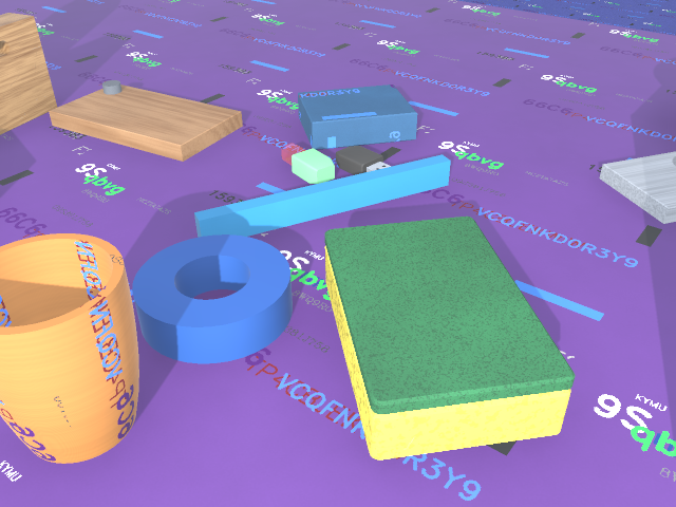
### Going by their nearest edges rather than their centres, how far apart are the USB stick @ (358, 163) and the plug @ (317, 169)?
0.9 cm

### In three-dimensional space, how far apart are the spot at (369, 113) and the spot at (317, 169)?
7.0 cm

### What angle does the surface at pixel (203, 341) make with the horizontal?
90 deg

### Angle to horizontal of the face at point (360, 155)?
1 deg

